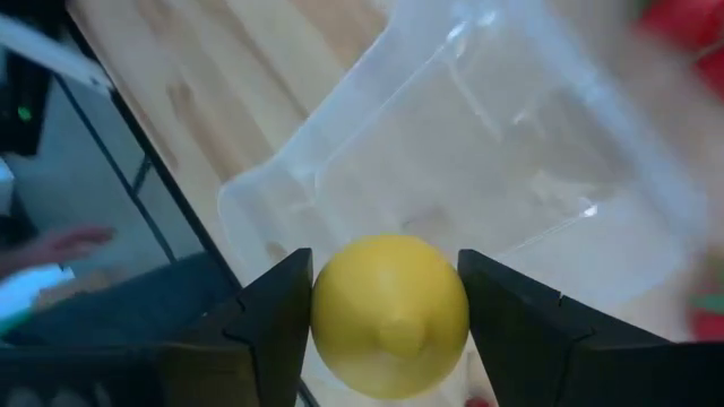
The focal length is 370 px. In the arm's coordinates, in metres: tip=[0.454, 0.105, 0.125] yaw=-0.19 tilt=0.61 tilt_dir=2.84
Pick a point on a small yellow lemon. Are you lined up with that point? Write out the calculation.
Small yellow lemon: pixel (390, 314)
Going straight down, the gripper lands at: (397, 265)
Offset right in the picture ≈ 0.012 m
Offset up in the picture ≈ 0.001 m
Picture right, in the arm's axes = (cos(yaw), sin(yaw)) = (cos(-0.19), sin(-0.19)) = (0.982, -0.189)
Picture up, in the arm's axes = (-sin(yaw), cos(yaw)) = (0.189, 0.982)
Move = offset right × picture right + offset up × picture up = 0.012 × (0.982, -0.189) + 0.001 × (0.189, 0.982) = (0.012, -0.001) m
Target = tip + move = (0.454, 0.105) + (0.012, -0.001) = (0.466, 0.104) m
Length of the move = √(0.012² + (-0.001)²) = 0.012 m
Lined up (within 0.02 m)? 0.012 < 0.02, so yes
